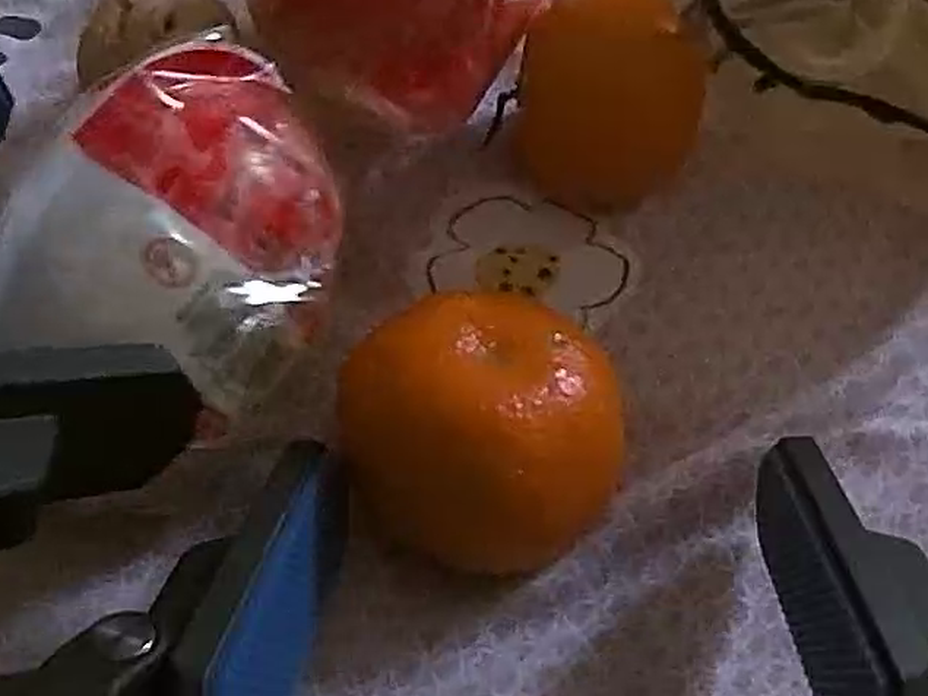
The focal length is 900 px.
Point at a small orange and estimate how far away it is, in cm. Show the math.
Position in the image: (481, 408)
Opposite edges: (339, 433), (623, 433)
Size in the image = 623 - 339 = 284 px
Actual size ≈ 3.9 cm
Distance = focal length * actual size / size in the image = 900 * 3.9 / 284 = 12.4 cm
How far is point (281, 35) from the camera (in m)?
0.141
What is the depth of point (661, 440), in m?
0.135
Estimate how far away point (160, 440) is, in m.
0.091
